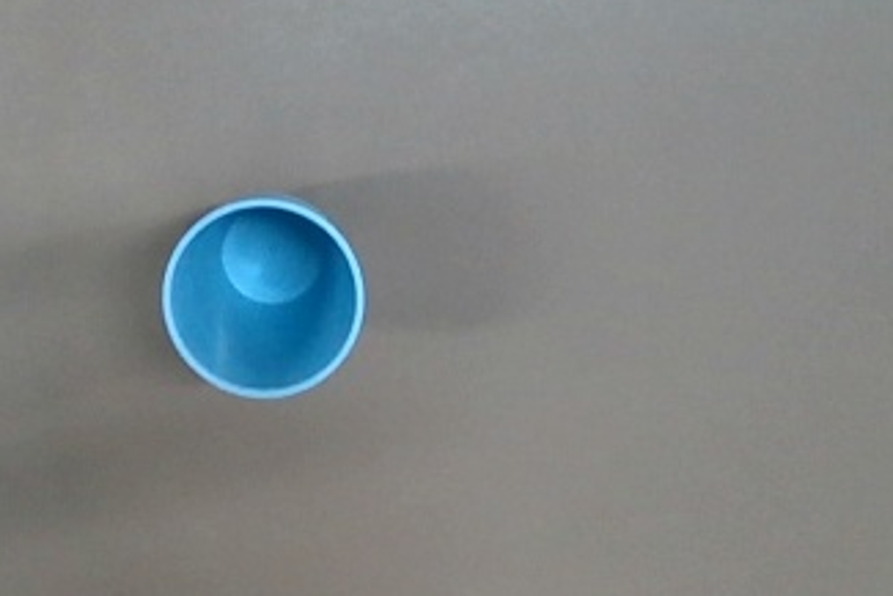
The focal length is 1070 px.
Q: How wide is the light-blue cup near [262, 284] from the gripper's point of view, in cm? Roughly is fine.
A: 8
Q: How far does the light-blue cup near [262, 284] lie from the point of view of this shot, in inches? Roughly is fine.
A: 20
